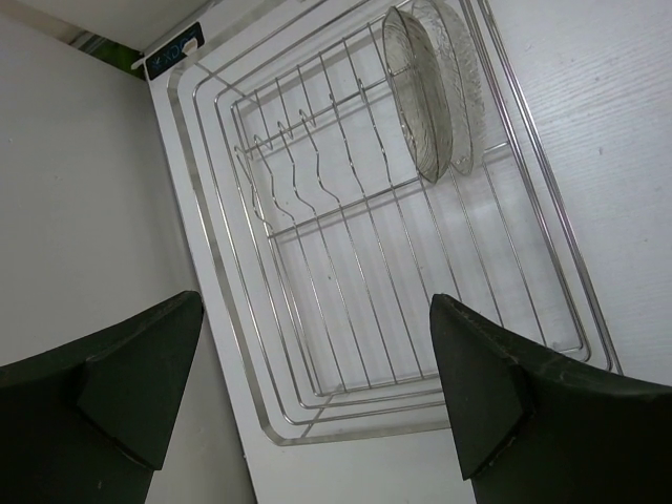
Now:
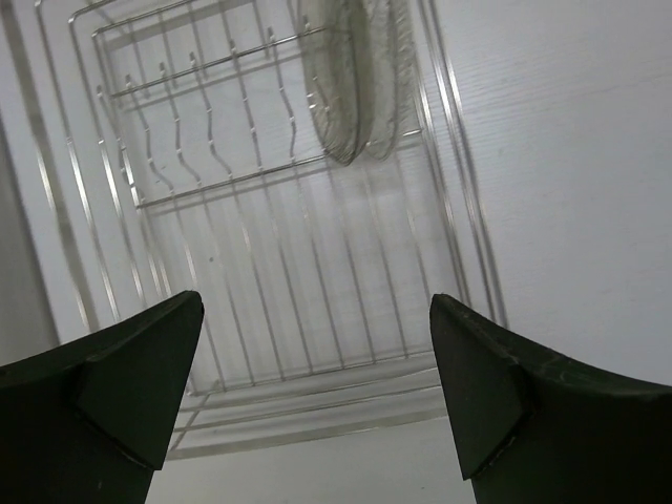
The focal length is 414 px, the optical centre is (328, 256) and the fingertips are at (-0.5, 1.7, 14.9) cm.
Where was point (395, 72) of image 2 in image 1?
[464, 95]
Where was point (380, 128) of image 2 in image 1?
[460, 147]
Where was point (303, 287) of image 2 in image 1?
[410, 298]
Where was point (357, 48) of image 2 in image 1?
[426, 84]
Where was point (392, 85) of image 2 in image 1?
[462, 107]
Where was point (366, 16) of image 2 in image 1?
[432, 55]
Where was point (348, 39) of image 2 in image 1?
[418, 74]
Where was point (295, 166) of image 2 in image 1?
[394, 189]
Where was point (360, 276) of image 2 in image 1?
[462, 286]
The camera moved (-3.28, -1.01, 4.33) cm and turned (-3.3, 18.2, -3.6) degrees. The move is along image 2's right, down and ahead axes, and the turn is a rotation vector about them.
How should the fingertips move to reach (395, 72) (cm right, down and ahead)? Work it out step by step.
Same point in image 1: (464, 95)
Lens distortion: small
Corrected for the turn = (464, 95) rotated by (3.3, -18.2, 3.6) degrees = (340, 81)
Parallax in x = 340 - 395 = -55 px
Pixels from centre = 340 - 328 = 12 px
Depth = (focal length * move right - pixels from centre * move ahead) / parallax = (414 * (-3.28) - 12 * 4.33) / (-55) = (-1357.92 - 51.96) / (-55) = -1409.88 / (-55) = 25.6 cm
Right of the camera = (x - centre x) * depth / focal length = (395 - 328) * 25.6 / 414 = 4.1 cm
Down from the camera = (y - centre y) * depth / focal length = (72 - 256) * 25.6 / 414 = -11.4 cm
From the fingertips = (right, down, depth) - fingertips = (4.1, -11.4, 25.6) - (-0.5, 1.7, 14.9) = (4.6, -13.1, 10.7) cm
If I closed now, would that point be between the fingertips? no
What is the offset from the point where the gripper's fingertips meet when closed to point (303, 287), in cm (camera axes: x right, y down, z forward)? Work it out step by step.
Same point in image 1: (410, 298)
Lens distortion: small
Corrected for the turn = (410, 298) rotated by (3.3, -18.2, 3.6) degrees = (275, 274)
Parallax in x = 275 - 303 = -28 px
Pixels from centre = 275 - 328 = -53 px
Depth = (focal length * move right - pixels from centre * move ahead) / parallax = (414 * (-3.28) - (-53) * 4.33) / (-28) = (-1357.92 - (-229.49)) / (-28) = -1128.43 / (-28) = 40.3 cm
Right of the camera = (x - centre x) * depth / focal length = (303 - 328) * 40.3 / 414 = -2.4 cm
Down from the camera = (y - centre y) * depth / focal length = (287 - 256) * 40.3 / 414 = 3.0 cm
From the fingertips = (right, down, depth) - fingertips = (-2.4, 3.0, 40.3) - (-0.5, 1.7, 14.9) = (-1.9, 1.3, 25.4) cm
If I closed now, would that point be between the fingertips? no
